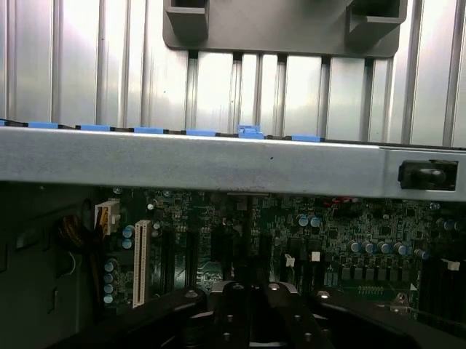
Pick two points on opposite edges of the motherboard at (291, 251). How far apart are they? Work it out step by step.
Real size: about 30.2 cm
Opposite edges: (104, 251), (453, 251)
Size in the image = 453 - 104 = 349 px
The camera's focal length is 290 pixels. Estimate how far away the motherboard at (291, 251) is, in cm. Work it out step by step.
Distance = focal length * real size / size in the image = 290 * 30.2 / 349 = 25.1 cm
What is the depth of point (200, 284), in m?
0.245
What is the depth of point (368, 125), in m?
0.260
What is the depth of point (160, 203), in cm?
24.1
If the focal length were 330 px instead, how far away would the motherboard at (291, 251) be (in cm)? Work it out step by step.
Distance = focal length * real size / size in the image = 330 * 30.2 / 349 = 28.6 cm
